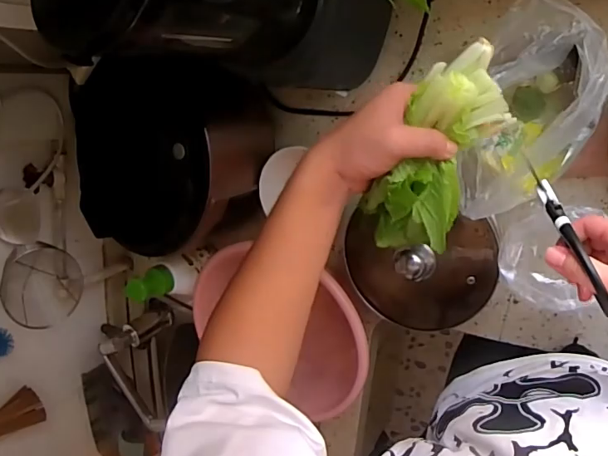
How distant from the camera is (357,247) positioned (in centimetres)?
70.8

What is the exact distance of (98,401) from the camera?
39.77 inches

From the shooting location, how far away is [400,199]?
39.6cm

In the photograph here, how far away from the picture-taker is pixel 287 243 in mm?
435

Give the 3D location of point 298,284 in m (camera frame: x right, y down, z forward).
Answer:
(-0.006, 0.049, 0.446)

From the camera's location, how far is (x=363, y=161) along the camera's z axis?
1.355 ft

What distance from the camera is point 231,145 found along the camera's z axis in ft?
2.249

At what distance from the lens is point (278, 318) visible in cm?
44.2

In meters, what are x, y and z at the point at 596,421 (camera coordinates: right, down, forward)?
(0.225, 0.175, 0.359)

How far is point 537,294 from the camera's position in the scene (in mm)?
598

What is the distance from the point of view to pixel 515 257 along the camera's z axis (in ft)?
1.951
